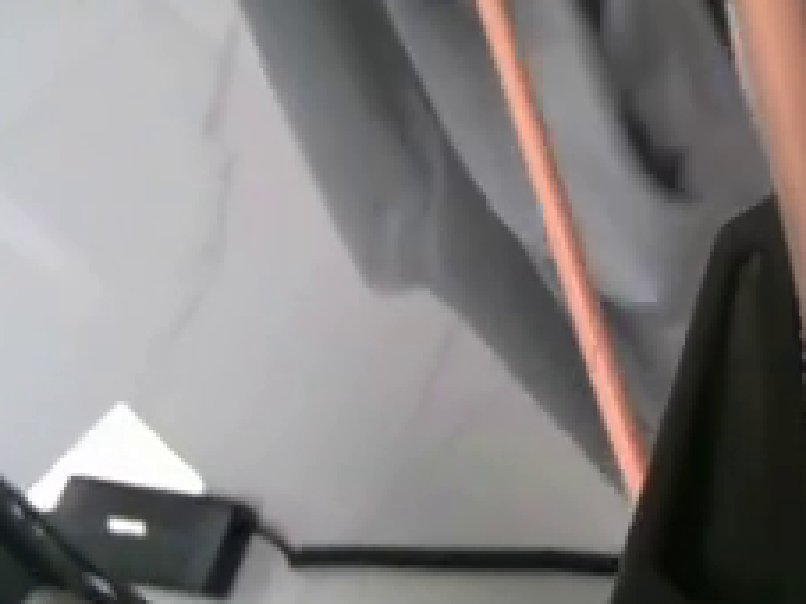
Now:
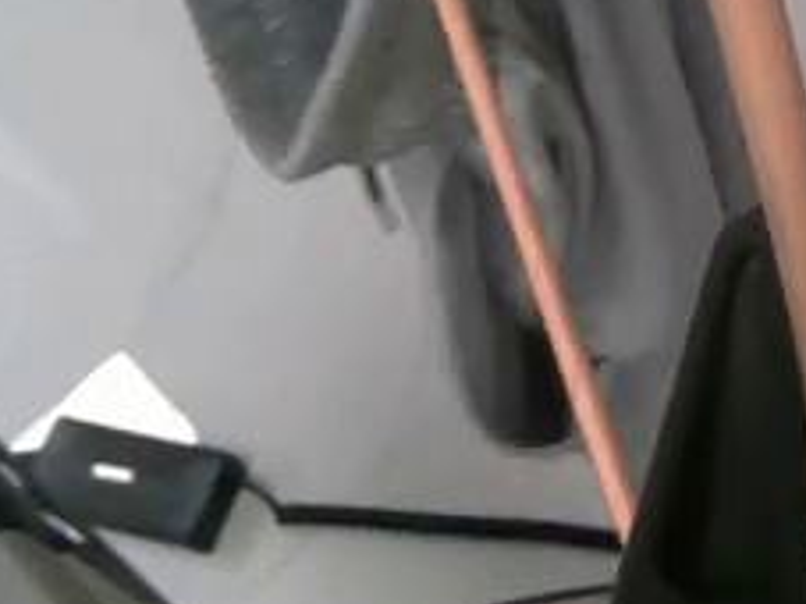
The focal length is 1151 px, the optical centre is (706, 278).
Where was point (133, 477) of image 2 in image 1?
[146, 530]
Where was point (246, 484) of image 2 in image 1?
[258, 530]
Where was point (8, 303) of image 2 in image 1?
[16, 365]
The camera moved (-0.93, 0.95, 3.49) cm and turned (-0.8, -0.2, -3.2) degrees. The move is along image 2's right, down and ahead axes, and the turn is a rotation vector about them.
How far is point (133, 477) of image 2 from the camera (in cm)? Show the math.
Same point in image 1: (146, 530)
Lens distortion: small
With the camera's turn undone = (146, 530) rotated by (0.8, 0.2, 3.2) degrees = (140, 481)
Shift in x = 140 - 133 = 7 px, too small to triangulate
Depth by eye ≈ 116.3 cm
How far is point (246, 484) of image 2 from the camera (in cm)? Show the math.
Same point in image 1: (258, 530)
Lens distortion: small
With the camera's turn undone = (258, 530) rotated by (0.8, 0.2, 3.2) degrees = (251, 488)
Shift in x = 251 - 246 = 5 px, too small to triangulate
Depth by eye ≈ 116.9 cm
